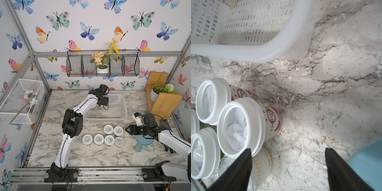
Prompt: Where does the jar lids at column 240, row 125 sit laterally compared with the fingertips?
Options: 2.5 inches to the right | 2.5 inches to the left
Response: 2.5 inches to the left

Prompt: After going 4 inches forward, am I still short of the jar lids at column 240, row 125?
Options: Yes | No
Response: No

